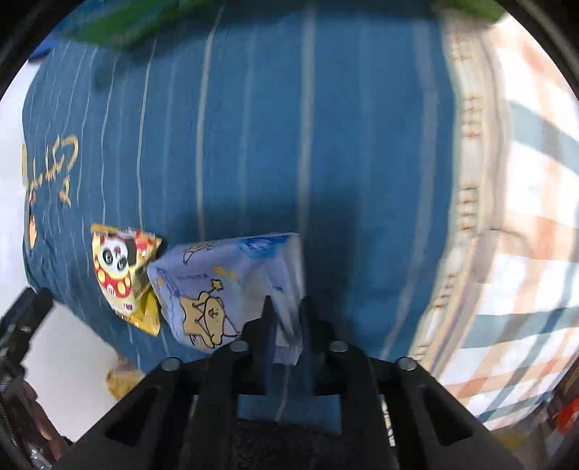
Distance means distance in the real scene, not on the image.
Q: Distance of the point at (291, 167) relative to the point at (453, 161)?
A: 9.3 centimetres
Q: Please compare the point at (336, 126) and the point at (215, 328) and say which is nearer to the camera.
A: the point at (336, 126)
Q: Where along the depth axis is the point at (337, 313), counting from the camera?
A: 13.7 centimetres
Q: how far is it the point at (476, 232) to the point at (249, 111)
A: 15.4 centimetres
